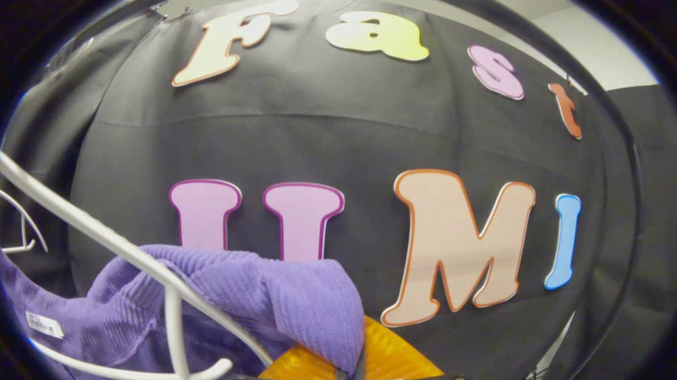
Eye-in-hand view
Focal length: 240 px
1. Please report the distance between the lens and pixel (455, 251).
0.342 meters
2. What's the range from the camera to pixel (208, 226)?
0.344 meters
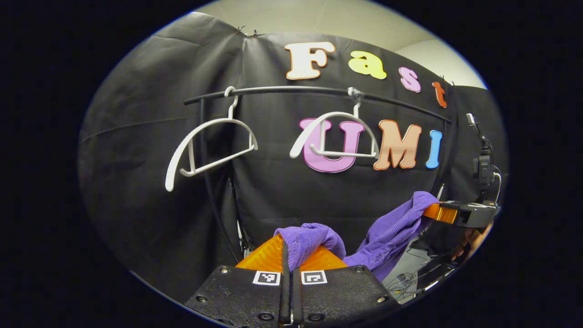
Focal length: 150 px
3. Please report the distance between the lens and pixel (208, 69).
0.371 meters
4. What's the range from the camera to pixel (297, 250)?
0.093 meters
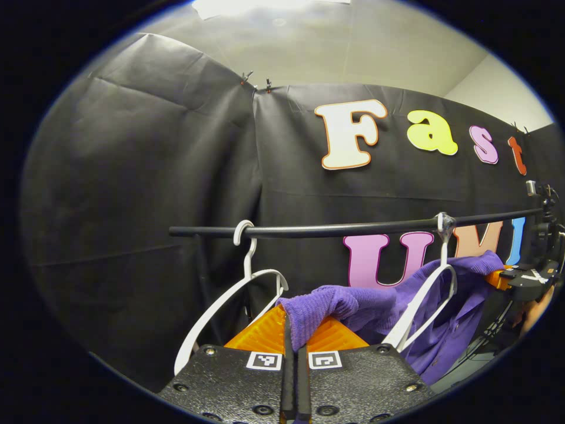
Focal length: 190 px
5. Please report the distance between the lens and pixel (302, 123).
0.631 meters
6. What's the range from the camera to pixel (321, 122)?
0.607 meters
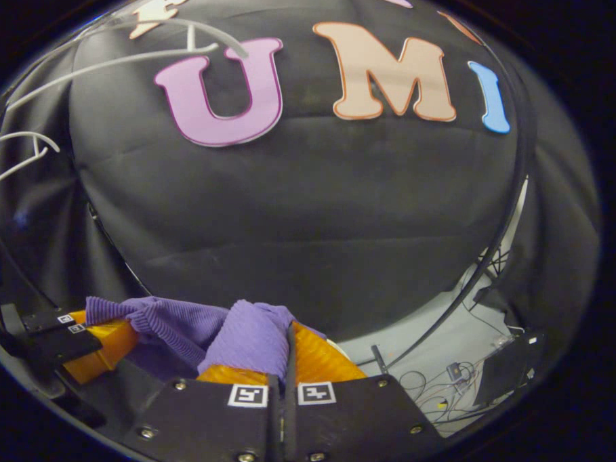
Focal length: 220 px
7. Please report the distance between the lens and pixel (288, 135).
0.413 meters
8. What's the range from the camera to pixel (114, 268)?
0.444 meters
